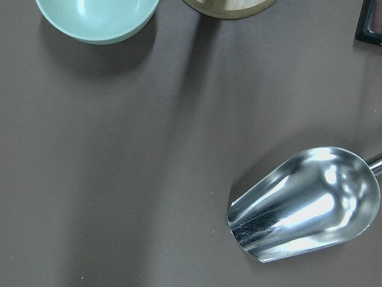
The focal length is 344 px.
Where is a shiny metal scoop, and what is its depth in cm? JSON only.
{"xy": [305, 203], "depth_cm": 36.0}
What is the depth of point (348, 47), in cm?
38.8
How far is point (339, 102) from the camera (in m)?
0.384
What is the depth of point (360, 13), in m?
0.390
